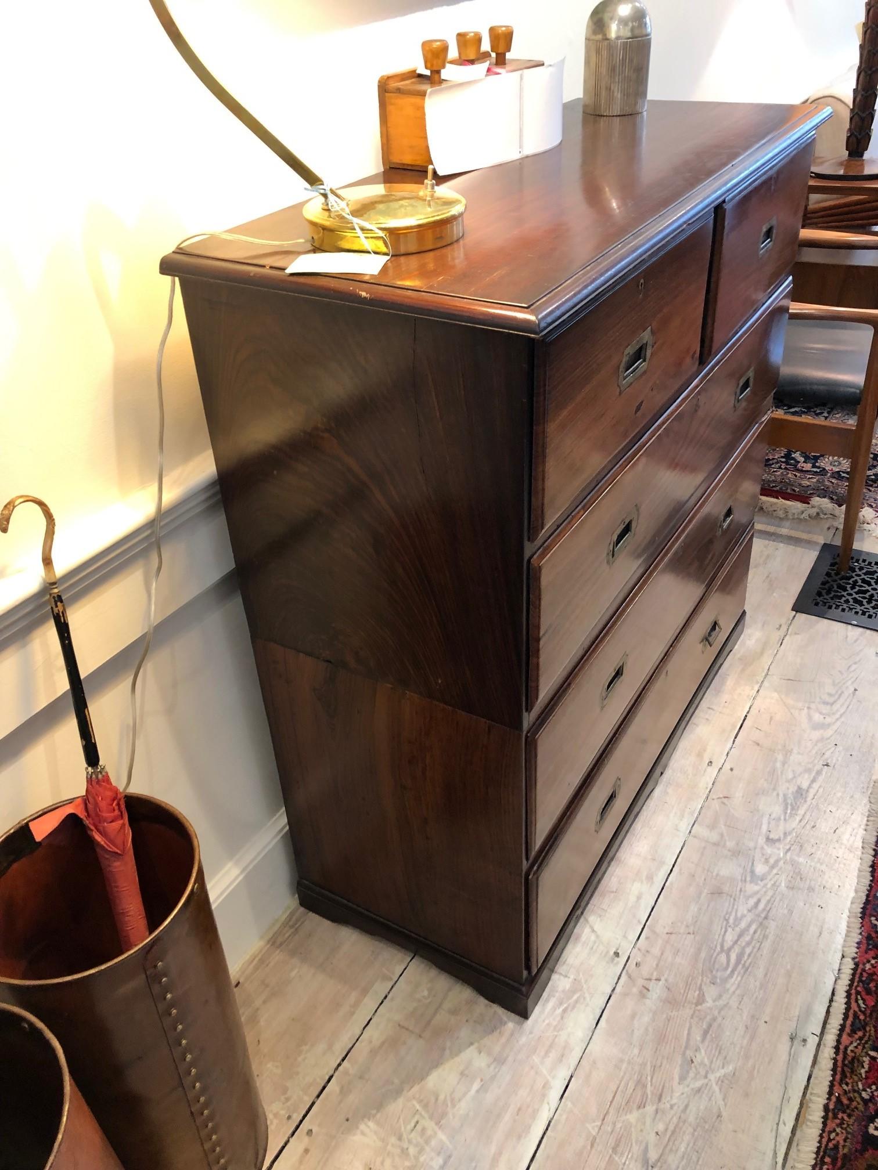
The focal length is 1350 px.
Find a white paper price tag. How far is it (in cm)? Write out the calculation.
Pixel: (338, 263)
Opposite edges: (289, 266), (385, 263)
Apparent span = √((385 − 289)² + (266 − 263)²) = 96 px
True span ≈ 11.7 cm
Depth = focal length × true span ÷ apparent span = 1350 × 11.7 ÷ 96 = 164.5 cm
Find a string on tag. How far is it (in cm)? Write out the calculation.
Pixel: (349, 215)
Opposite edges: (315, 184), (389, 253)
Apparent span = √((389 − 315)² + (253 − 184)²) = 101 px
True span ≈ 12.8 cm
Depth = focal length × true span ÷ apparent span = 1350 × 12.8 ÷ 101 = 171.1 cm
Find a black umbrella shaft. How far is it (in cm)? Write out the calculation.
Pixel: (74, 681)
Opposite edges: (53, 592), (95, 765)
Apparent span = √((95 − 53)² + (765 − 592)²) = 178 px
True span ≈ 22.6 cm
Depth = focal length × true span ÷ apparent span = 1350 × 22.6 ÷ 178 = 171.4 cm
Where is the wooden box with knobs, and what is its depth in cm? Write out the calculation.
Pixel: (418, 86)
Opposite edges: (382, 143), (510, 25)
Apparent span = √((510 − 382)² + (143 − 25)²) = 174 px
True span ≈ 26.8 cm
Depth = focal length × true span ÷ apparent span = 1350 × 26.8 ÷ 174 = 207.9 cm
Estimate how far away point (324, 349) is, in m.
1.690
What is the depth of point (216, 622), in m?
2.113
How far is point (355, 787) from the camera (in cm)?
214.5
